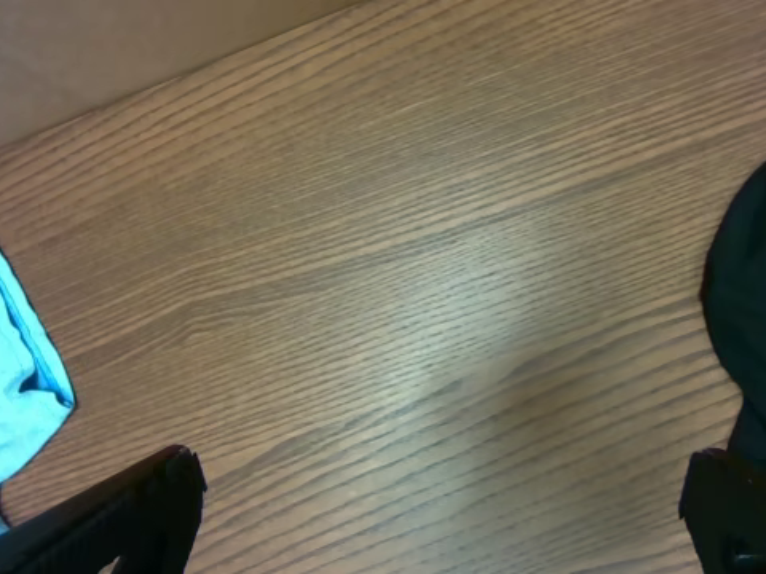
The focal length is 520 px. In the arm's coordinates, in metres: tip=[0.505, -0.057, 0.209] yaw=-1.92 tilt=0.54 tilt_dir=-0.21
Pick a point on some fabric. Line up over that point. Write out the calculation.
Fabric: at (5, 397)
Spot straight below the gripper: (473, 381)
Gap right in the image ≈ -0.306 m
Gap up in the image ≈ -0.016 m
Image right, in the arm's axes = (cos(yaw), sin(yaw)) = (cos(-1.92), sin(-1.92)) = (-0.342, -0.940)
Image up, in the arm's axes = (-sin(yaw), cos(yaw)) = (0.940, -0.342)
Move = gap right * image right + gap up * image up = -0.306 * (-0.342, -0.940) + (-0.016) * (0.940, -0.342) = (0.090, 0.293) m
Target = tip + move = (0.505, -0.057) + (0.090, 0.293) = (0.595, 0.236) m
Length of the move = sqrt(0.090^2 + 0.293^2) = 0.307 m
Lined up before moving (within 0.02 m)? 0.307 >= 0.02, so no
